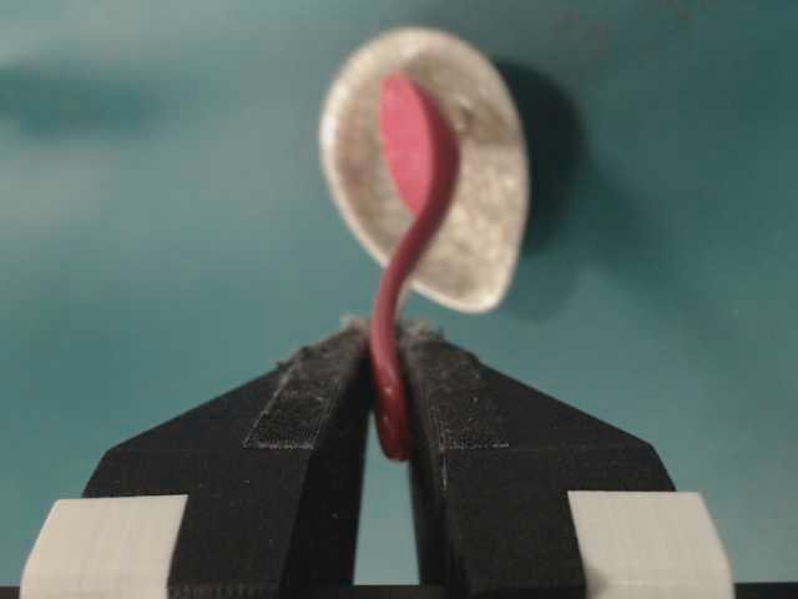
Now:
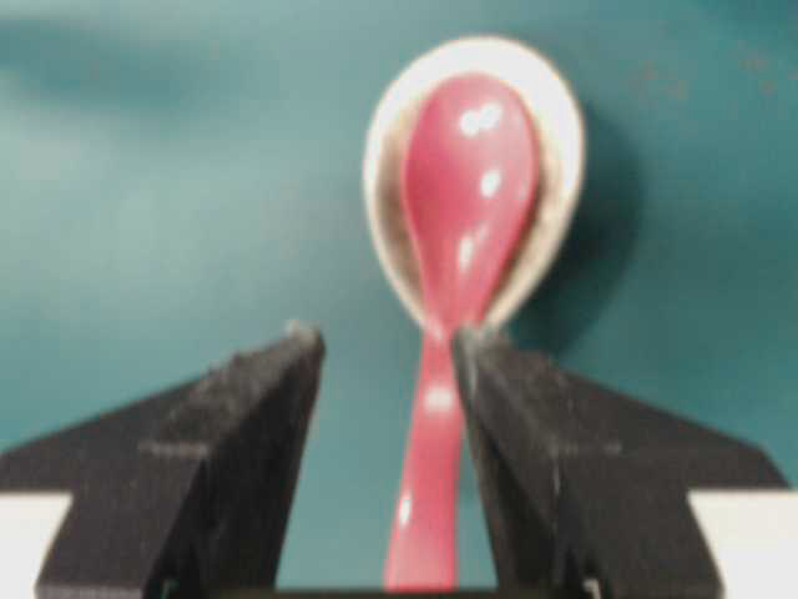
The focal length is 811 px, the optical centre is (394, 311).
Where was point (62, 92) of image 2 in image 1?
[34, 137]
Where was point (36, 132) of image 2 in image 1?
[21, 180]
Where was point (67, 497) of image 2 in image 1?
on the gripper
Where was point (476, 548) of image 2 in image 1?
hidden
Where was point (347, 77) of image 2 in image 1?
[286, 76]
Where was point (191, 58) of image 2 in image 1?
[140, 82]
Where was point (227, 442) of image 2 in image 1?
on the gripper
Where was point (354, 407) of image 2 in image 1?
hidden
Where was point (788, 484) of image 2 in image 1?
on the gripper
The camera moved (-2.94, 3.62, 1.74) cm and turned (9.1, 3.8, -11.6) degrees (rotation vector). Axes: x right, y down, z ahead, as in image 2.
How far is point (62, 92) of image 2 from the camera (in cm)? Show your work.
In image 1: (34, 137)
Lens distortion: small
Corrected for the turn = (34, 137) rotated by (-9.1, -3.8, 11.6) degrees = (9, 191)
Disparity in y = 191 - 92 = 99 px
Pixels from centre = 191 - 311 = -120 px
Depth = (focal length * move down - pixels from centre * move ahead) / disparity = (811 * 3.62 - (-120) * 1.74) / 99 = (2935.82 - (-208.8)) / 99 = 3144.62 / 99 = 31.8 cm
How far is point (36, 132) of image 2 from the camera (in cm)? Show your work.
In image 1: (21, 180)
Lens distortion: small
Corrected for the turn = (21, 180) rotated by (-9.1, -3.8, 11.6) degrees = (-16, 229)
Disparity in y = 229 - 132 = 97 px
Pixels from centre = 229 - 311 = -82 px
Depth = (focal length * move down - pixels from centre * move ahead) / disparity = (811 * 3.62 - (-82) * 1.74) / 97 = (2935.82 - (-142.68)) / 97 = 3078.5 / 97 = 31.7 cm
